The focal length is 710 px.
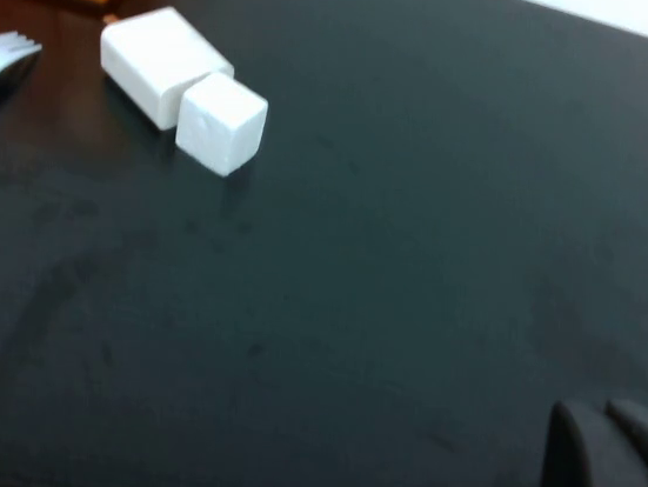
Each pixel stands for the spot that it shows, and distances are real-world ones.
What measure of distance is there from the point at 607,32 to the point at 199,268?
0.38 m

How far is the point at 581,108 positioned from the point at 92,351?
34.1 centimetres

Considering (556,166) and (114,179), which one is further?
(556,166)

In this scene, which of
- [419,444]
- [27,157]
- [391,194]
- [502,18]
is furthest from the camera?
[502,18]

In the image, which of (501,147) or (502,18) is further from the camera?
(502,18)

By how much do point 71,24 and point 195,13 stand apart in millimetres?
72

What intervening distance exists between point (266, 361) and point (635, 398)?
0.568ft

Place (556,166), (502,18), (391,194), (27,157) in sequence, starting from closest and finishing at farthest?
(27,157)
(391,194)
(556,166)
(502,18)

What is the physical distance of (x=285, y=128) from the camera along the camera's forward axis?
0.38 meters

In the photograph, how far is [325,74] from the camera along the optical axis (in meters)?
0.42

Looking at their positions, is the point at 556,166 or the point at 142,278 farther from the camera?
the point at 556,166

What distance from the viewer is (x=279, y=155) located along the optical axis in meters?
0.37

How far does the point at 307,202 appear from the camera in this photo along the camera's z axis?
35.4 cm

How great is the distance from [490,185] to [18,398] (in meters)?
0.26

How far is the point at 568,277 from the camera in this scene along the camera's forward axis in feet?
1.21

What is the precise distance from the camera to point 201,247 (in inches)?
12.65

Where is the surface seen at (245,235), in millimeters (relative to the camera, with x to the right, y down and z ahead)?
(-37, -4, 332)

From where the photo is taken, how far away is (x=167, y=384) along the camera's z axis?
0.28m

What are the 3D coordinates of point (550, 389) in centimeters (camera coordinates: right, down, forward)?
(10.2, 6.6, 32.3)

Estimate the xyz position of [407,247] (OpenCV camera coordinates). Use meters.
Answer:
(0.041, 0.002, 0.353)

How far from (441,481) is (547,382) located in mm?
76

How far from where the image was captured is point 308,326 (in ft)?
1.02

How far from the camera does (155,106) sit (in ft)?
1.14
